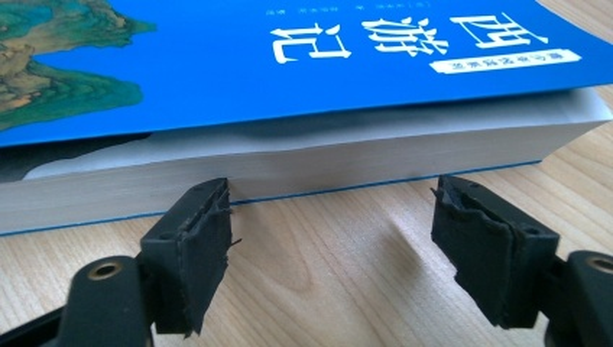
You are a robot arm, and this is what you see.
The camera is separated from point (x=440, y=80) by 0.09 metres.
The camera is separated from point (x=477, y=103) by 0.10 metres.
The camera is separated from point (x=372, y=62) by 0.10 metres.
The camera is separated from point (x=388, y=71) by 0.09 metres.
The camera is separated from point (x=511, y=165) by 0.13 metres.
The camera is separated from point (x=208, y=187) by 0.08 metres.
